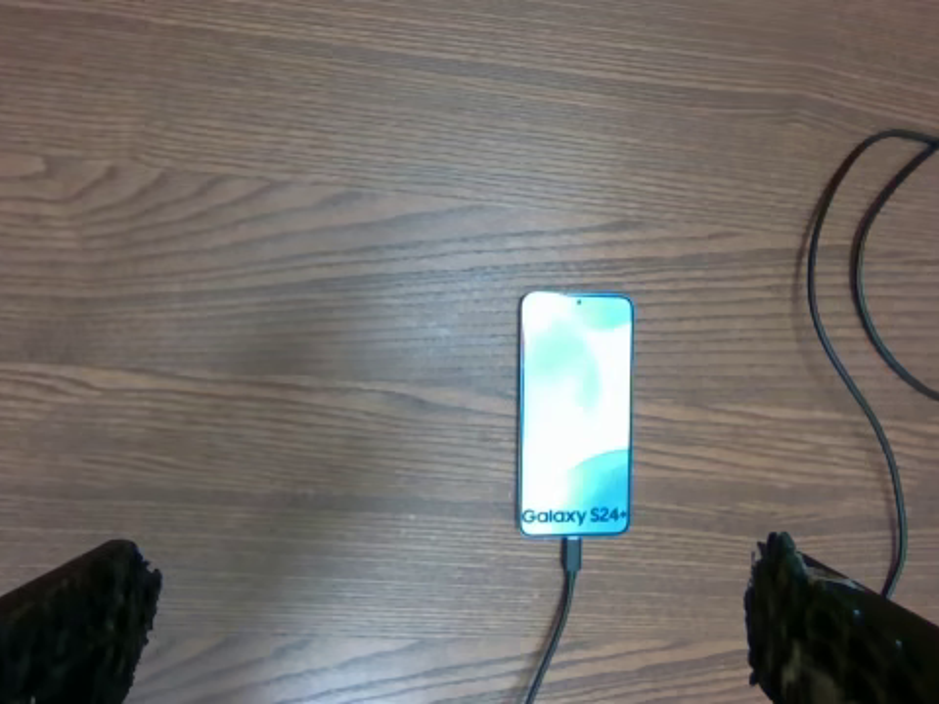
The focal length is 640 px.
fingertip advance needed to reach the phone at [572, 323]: 31.0 cm
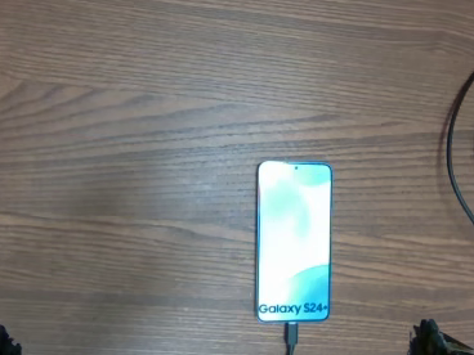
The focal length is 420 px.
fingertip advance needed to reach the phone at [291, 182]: 31.0 cm
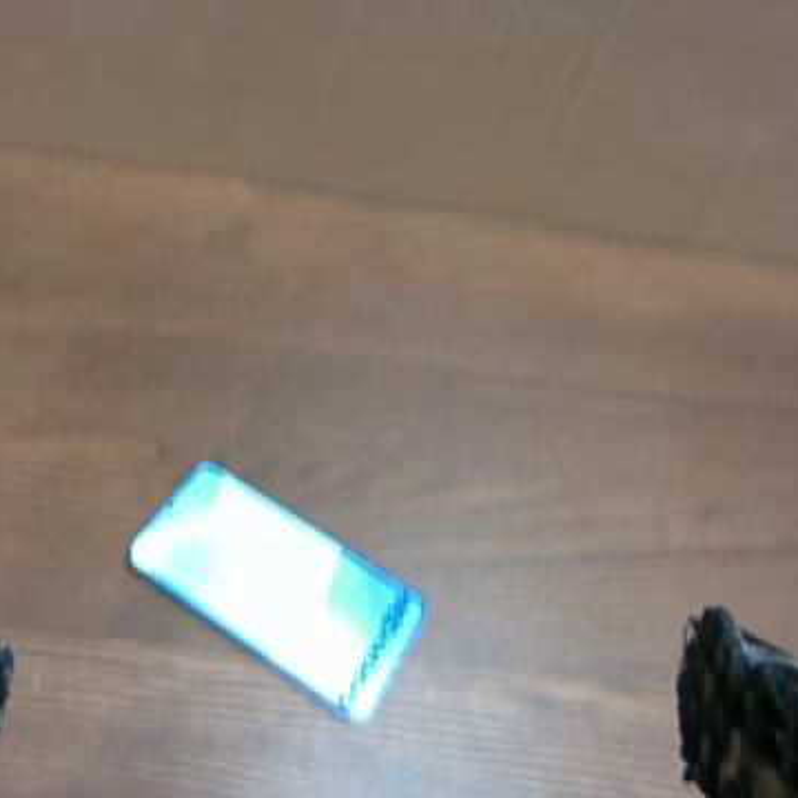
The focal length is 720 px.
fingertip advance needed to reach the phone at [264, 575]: 24.6 cm
